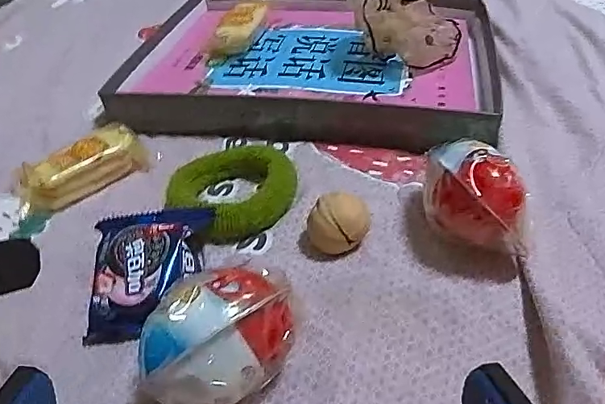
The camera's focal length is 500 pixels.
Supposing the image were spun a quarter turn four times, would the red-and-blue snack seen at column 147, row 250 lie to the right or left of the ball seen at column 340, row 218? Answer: left
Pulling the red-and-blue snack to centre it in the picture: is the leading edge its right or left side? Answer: right
